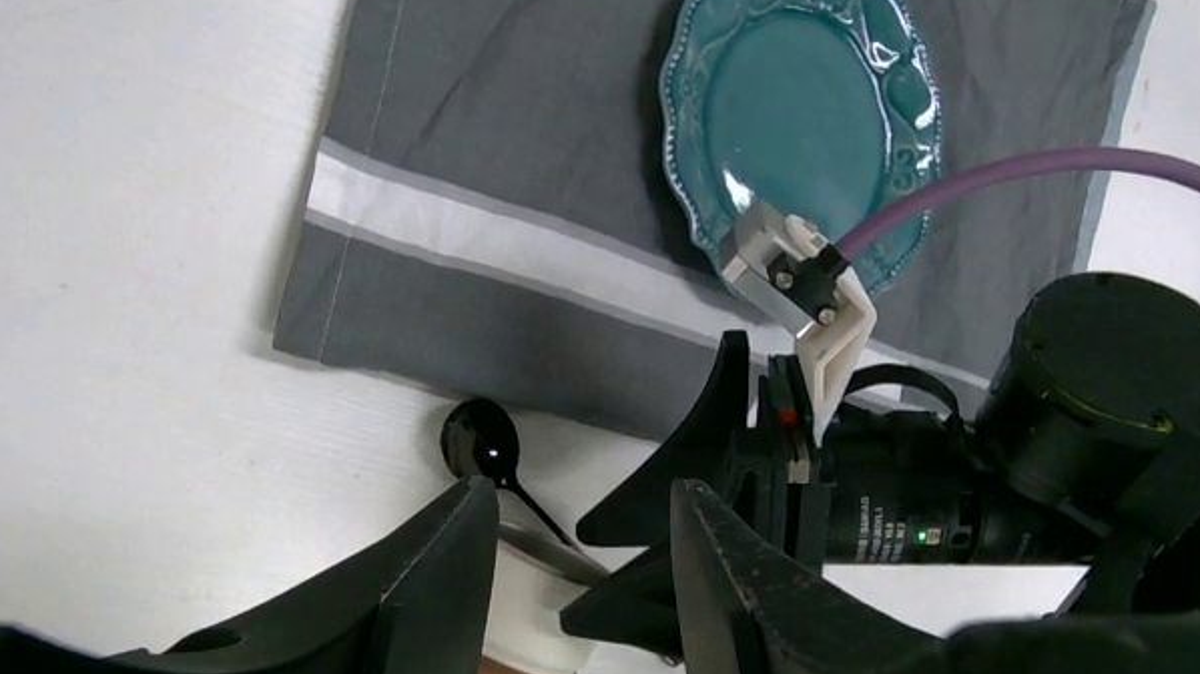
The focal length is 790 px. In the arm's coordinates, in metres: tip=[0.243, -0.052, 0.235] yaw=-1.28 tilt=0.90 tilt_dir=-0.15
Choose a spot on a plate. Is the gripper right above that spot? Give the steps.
Plate: at (801, 105)
Going straight down, the gripper lands at: (354, 399)
Error right in the image ~ 0.246 m
Error up in the image ~ 0.154 m
Image right, in the arm's axes = (cos(yaw), sin(yaw)) = (cos(-1.28), sin(-1.28)) = (0.287, -0.958)
Image up, in the arm's axes = (-sin(yaw), cos(yaw)) = (0.958, 0.287)
Move = error right * image right + error up * image up = 0.246 * (0.287, -0.958) + 0.154 * (0.958, 0.287) = (0.218, -0.191) m
New position = tip + move = (0.243, -0.052) + (0.218, -0.191) = (0.461, -0.243) m
Length of the move = sqrt(0.218**2 + (-0.191)**2) = 0.290 m
Lined up (within 0.02 m)? 0.290 >= 0.02, so no
